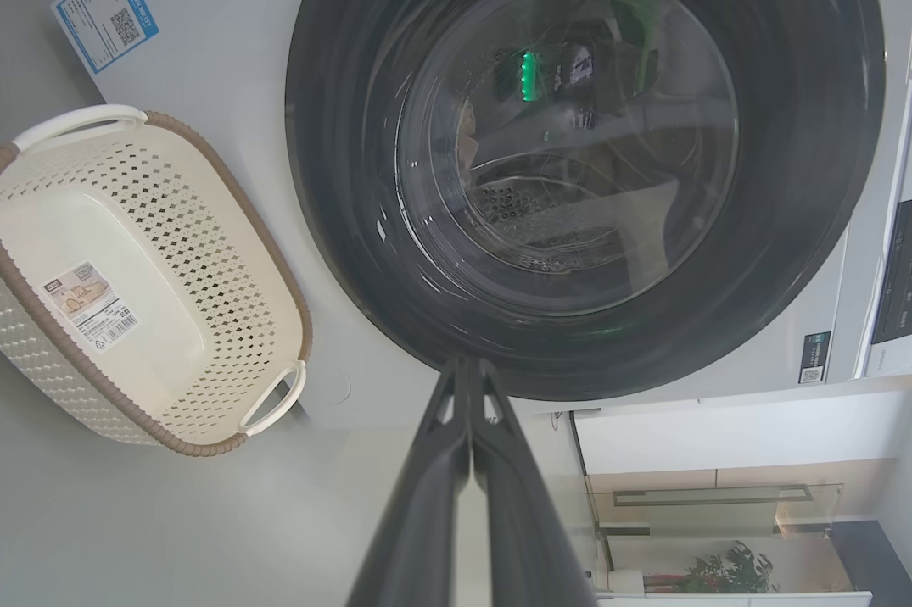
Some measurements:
Imagine someone sliding the white washing machine located at column 639, row 194 over to the basket located at column 114, row 270. Right or left, in the image?

Left.

Robot gripper fingers open to 100 millimetres: is the basket located at column 114, row 270 too wide to fit between them? Yes or no?

Yes.

